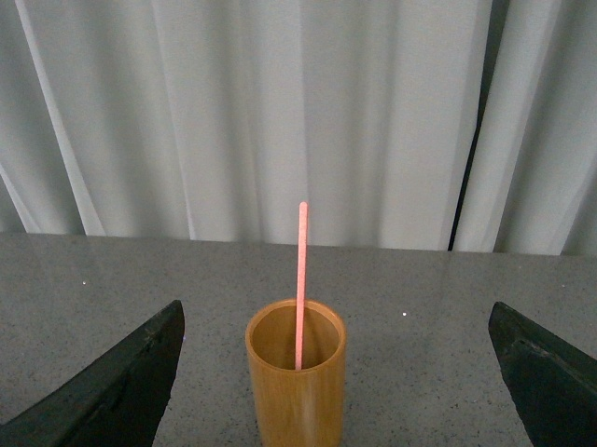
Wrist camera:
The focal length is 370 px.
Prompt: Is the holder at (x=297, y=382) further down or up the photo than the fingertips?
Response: Down.

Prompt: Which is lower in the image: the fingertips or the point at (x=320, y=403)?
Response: The point at (x=320, y=403).

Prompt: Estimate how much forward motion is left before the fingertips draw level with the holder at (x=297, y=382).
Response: Roughly 3.9 in.

